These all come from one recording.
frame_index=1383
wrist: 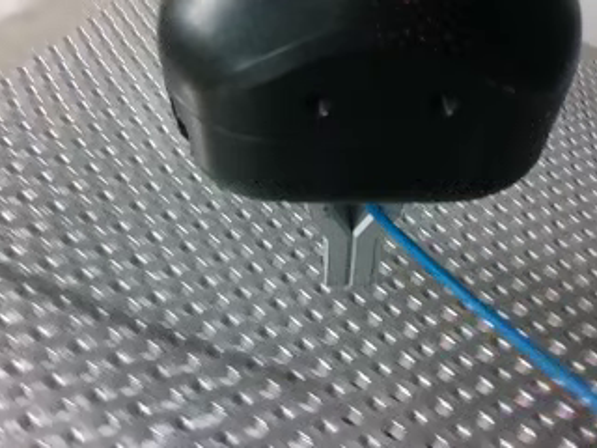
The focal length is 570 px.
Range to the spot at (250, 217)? That's 351 millimeters.
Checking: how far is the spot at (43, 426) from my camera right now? Its depth is about 238 millimeters.
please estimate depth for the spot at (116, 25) Estimated at 507 millimeters.
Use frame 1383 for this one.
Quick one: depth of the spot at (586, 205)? Depth: 412 millimeters.
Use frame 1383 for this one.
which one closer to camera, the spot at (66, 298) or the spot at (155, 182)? It looks like the spot at (66, 298) is nearer.
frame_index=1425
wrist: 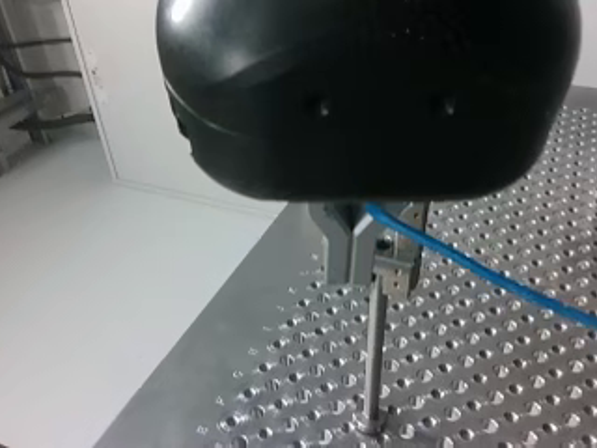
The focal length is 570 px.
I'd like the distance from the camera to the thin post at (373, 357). 277 millimeters or so.
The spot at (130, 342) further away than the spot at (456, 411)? yes
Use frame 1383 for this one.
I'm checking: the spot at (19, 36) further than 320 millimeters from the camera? yes
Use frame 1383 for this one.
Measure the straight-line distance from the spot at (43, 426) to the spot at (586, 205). The distance is about 374 millimeters.
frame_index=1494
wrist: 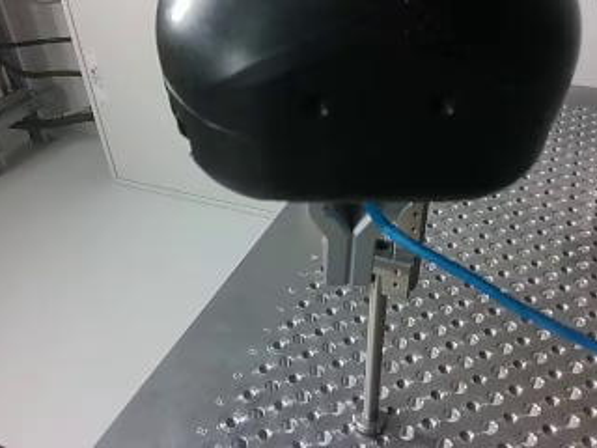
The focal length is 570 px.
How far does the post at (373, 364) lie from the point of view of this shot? 279 millimeters from the camera.
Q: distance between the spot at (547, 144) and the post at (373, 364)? Just about 370 millimeters.
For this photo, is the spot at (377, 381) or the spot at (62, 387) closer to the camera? The spot at (377, 381) sits closer.
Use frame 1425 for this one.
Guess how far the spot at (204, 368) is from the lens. It's about 344 millimeters away.
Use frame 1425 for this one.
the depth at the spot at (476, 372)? Maybe 334 millimeters.
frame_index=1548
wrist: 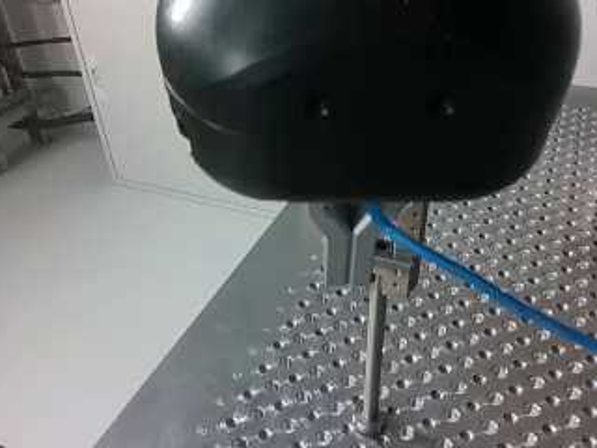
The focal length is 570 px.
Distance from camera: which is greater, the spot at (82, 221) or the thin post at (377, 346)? Farther: the spot at (82, 221)
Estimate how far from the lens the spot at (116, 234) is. It's 1615 millimeters away.
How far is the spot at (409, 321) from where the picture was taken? That's 374 millimeters.
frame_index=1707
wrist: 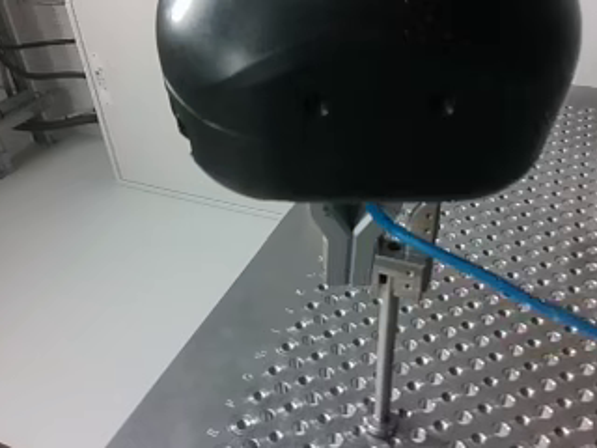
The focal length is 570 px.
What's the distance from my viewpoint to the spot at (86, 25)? It's 1520 millimeters away.
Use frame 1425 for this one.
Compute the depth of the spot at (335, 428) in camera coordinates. The depth is 307 millimeters.
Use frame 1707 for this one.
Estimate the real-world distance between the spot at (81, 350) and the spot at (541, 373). approx 1158 millimeters
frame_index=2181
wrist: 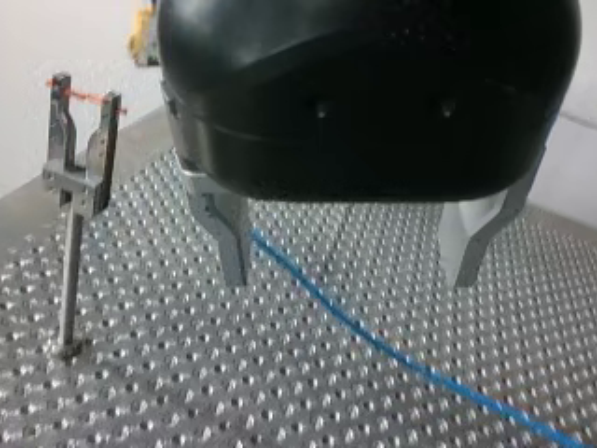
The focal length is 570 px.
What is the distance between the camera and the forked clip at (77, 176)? About 286 millimeters.
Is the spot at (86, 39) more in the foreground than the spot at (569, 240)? no
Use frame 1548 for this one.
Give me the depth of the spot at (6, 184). Its depth is about 1858 millimeters.
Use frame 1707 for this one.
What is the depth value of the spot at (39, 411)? Depth: 1156 millimeters.
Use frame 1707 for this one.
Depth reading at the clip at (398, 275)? Close to 234 millimeters.
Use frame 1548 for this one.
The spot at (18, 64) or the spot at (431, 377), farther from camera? The spot at (18, 64), by depth.
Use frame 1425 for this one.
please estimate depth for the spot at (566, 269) 408 millimeters, roughly.
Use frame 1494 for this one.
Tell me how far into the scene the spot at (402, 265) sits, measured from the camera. That's 230 millimeters.
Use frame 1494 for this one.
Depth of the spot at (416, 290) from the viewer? It's about 394 millimeters away.
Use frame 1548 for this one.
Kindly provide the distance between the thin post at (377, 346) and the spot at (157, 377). 144 millimeters or so.
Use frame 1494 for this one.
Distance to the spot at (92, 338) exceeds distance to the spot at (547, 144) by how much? Estimated 751 millimeters.
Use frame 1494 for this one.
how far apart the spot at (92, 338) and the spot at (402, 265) roughly 1214 millimeters
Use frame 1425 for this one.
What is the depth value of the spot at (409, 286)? 234 millimeters, roughly.
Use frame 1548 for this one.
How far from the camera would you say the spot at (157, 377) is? Roughly 340 millimeters.
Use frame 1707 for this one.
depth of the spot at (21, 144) About 2042 millimeters from the camera.
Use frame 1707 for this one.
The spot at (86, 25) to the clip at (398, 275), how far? Best guess: 1520 millimeters.
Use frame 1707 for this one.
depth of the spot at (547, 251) Maybe 427 millimeters.
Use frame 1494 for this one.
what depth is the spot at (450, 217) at 461 millimeters from the camera.
